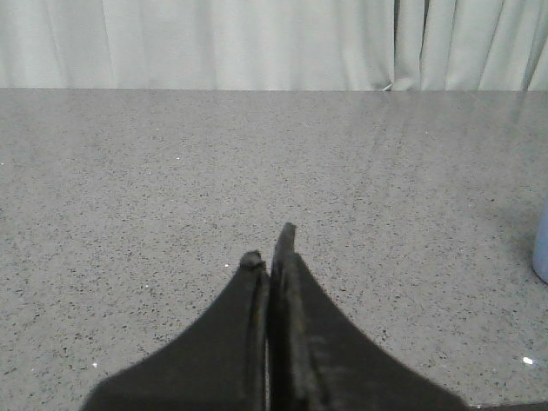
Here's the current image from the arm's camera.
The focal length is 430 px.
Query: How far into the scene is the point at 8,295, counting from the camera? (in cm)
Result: The camera is 36 cm from the point at 8,295.
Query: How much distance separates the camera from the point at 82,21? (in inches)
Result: 28 in.
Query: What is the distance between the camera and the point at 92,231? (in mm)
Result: I'd estimate 438 mm.
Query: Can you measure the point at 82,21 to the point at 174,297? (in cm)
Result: Around 58 cm, point to point.
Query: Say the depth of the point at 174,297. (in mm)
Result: Maybe 367 mm.
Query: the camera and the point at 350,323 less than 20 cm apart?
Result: Yes
